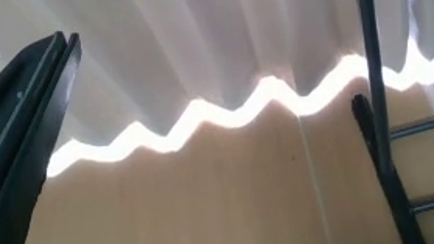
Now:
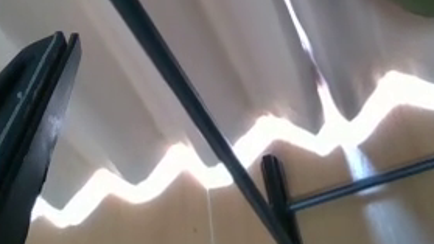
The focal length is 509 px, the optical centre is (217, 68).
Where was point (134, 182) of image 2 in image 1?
[232, 108]
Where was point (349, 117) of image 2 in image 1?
[429, 57]
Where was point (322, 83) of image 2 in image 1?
[412, 27]
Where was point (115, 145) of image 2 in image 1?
[218, 74]
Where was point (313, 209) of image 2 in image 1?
[407, 138]
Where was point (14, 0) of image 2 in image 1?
out of view
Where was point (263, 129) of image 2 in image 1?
[346, 67]
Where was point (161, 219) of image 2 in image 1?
[256, 144]
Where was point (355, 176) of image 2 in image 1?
out of view
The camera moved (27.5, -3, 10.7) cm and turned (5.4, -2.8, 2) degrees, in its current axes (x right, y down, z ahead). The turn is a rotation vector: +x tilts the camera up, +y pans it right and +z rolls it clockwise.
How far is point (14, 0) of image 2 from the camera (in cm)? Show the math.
In image 1: out of view, so can't triangulate
Estimated depth ~ 74.7 cm
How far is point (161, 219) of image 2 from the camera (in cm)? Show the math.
In image 1: (256, 144)
Lens distortion: small
With the camera's turn undone = (256, 144) rotated by (-5.4, 2.8, -2) degrees = (286, 193)
Disparity in x = 286 - 161 = 125 px
Pixels from centre = 286 - 217 = 69 px
Depth = (focal length * move right - pixels from centre * move ahead) / disparity = (509 * 27.5 - 69 * 10.7) / 125 = (13997.5 - 738.3) / 125 = 13259.2 / 125 = 106.1 cm
